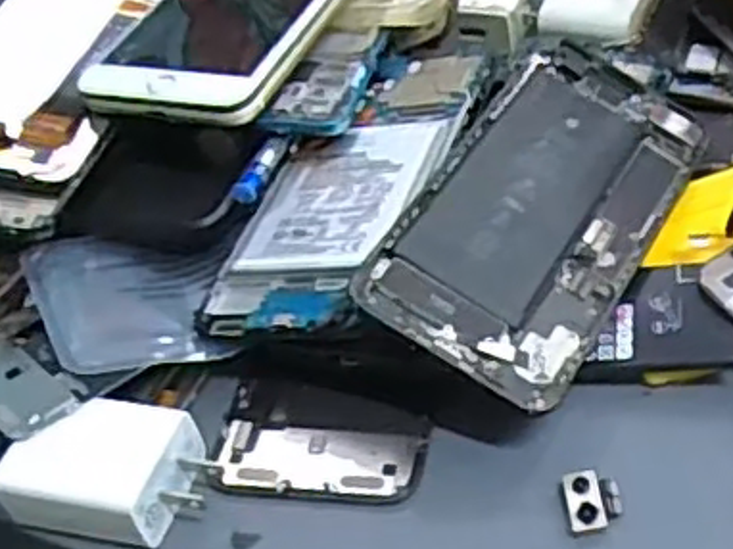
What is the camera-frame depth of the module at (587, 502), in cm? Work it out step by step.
Edge pixels: (584, 469), (598, 531)
Actual span across the line of sight ~ 2.0 cm
Span in pixels = sqrt((598 - 584)**2 + (531 - 469)**2) = 64 px
Focal length ~ 1080 px
Depth = focal length * actual span / span in pixels = 1080 * 2.0 / 64 = 33.8 cm
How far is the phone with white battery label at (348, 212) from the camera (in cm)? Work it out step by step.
Edge pixels: (207, 331), (488, 59)
Actual span across the line of sight ~ 14.3 cm
Span in pixels = sqrt((488 - 207)**2 + (331 - 59)**2) = 391 px
Depth = focal length * actual span / span in pixels = 1080 * 14.3 / 391 = 39.5 cm
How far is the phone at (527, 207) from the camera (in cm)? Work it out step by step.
Edge pixels: (620, 71), (443, 363)
Actual span across the line of sight ~ 12.0 cm
Span in pixels = sqrt((620 - 443)**2 + (363 - 71)**2) = 341 px
Depth = focal length * actual span / span in pixels = 1080 * 12.0 / 341 = 38.0 cm
